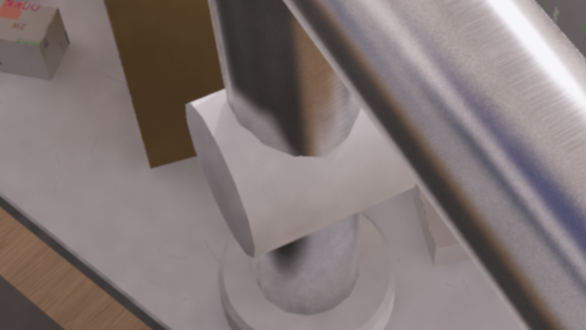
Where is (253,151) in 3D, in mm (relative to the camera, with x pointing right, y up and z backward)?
(-19, 6, -496)

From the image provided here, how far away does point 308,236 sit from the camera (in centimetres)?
55.9

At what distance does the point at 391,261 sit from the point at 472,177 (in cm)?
36.2

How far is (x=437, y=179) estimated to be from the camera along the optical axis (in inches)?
12.47

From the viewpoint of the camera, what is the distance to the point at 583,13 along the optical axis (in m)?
0.54

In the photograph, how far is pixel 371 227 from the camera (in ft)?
2.21

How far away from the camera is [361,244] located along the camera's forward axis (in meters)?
0.67

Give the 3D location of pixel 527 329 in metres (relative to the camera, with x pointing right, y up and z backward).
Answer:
(0.071, -0.050, -0.308)

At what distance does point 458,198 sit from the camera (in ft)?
1.02

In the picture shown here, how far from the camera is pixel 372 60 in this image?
0.33 metres

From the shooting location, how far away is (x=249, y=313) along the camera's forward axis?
643 mm

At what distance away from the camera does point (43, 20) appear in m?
0.78

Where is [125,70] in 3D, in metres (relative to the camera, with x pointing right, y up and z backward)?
(-0.108, 0.061, -0.655)

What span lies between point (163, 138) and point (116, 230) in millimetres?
73
